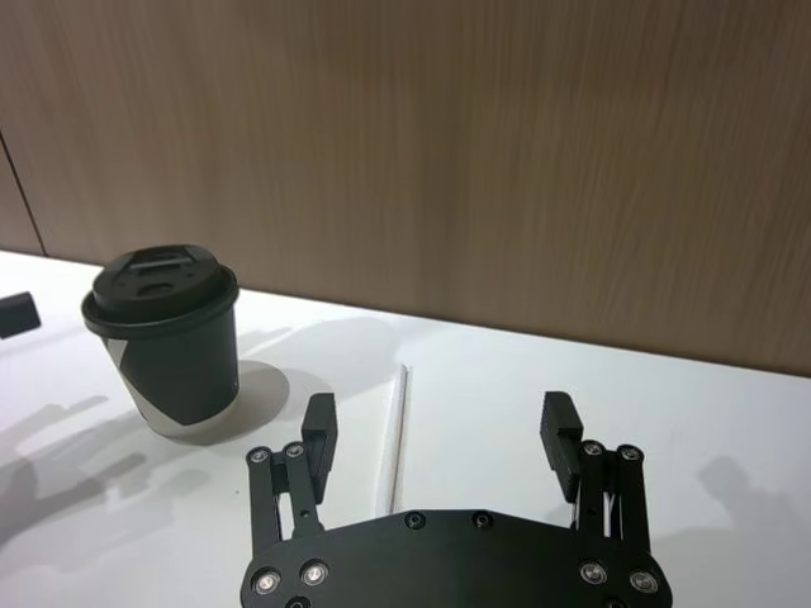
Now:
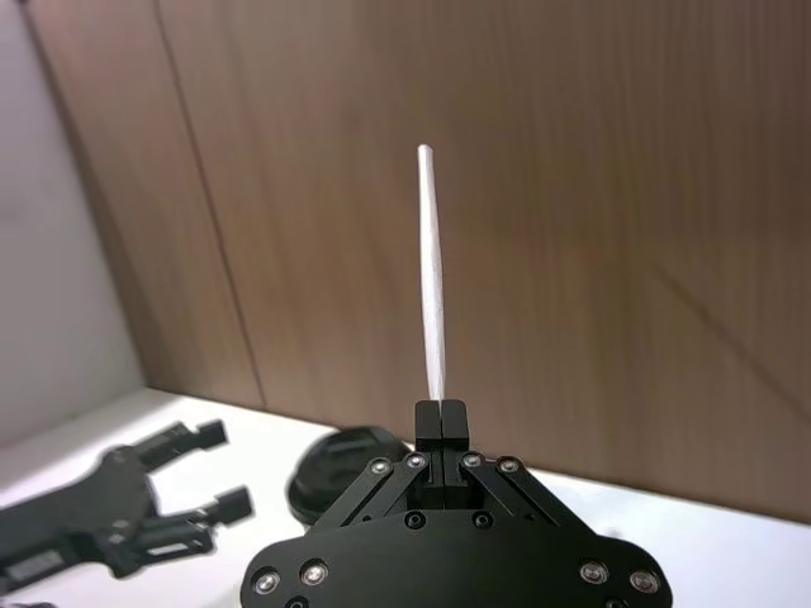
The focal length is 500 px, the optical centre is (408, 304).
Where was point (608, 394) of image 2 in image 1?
[423, 232]
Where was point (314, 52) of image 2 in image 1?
out of view
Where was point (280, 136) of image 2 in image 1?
out of view
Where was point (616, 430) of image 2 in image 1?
[426, 266]
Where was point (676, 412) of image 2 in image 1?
[478, 248]
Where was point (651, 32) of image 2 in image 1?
out of view
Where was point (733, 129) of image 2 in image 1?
out of view
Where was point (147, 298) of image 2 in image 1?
out of view
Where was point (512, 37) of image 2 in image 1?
out of view
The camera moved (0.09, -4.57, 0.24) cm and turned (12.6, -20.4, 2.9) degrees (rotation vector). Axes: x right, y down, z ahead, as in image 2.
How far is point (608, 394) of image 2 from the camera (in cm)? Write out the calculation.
In image 1: (423, 232)
Lens distortion: small
With the camera's turn undone = (423, 232) rotated by (-12.6, 20.4, -2.9) degrees = (610, 337)
Disparity in y = 337 - 394 = -57 px
Pixels from centre = 337 - 304 = 33 px
Depth = (focal length × move down - pixels from centre × move ahead) / disparity = (500 × (-4.57) - 33 × 0.24) / (-57) = (-2285 - 7.92) / (-57) = -2292.92 / (-57) = 40.2 cm
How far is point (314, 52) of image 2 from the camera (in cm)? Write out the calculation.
In image 1: out of view, so can't triangulate
Depth by eye ≈ 42.5 cm
